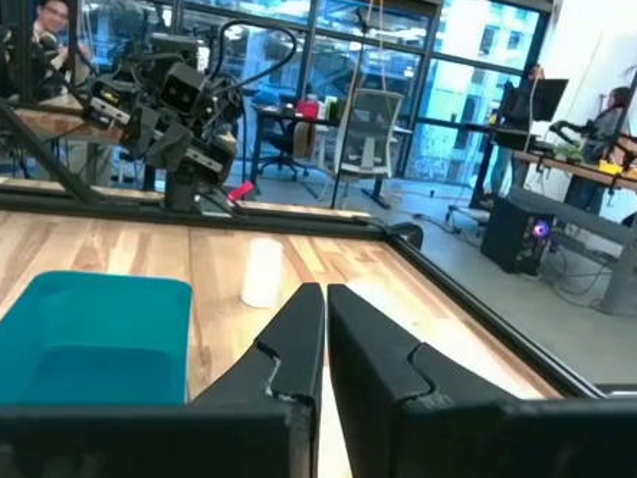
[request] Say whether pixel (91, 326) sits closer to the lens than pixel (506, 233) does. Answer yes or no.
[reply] yes
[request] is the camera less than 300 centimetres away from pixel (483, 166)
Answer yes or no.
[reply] no
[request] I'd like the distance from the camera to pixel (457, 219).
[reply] 475 centimetres
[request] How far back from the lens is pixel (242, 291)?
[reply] 55 centimetres
